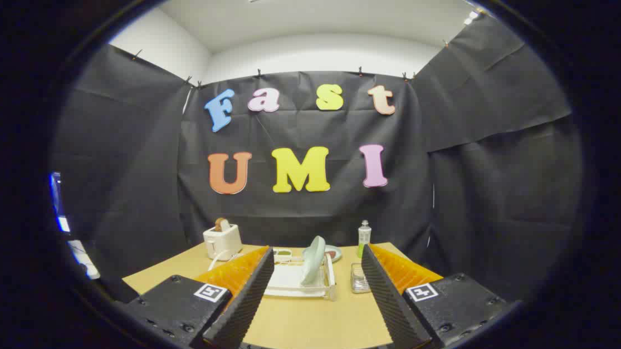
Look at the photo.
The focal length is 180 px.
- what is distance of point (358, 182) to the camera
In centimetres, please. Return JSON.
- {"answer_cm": 105.9}
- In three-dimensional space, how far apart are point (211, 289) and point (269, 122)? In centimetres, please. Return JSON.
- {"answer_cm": 116.8}
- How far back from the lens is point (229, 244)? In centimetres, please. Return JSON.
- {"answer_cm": 72.0}
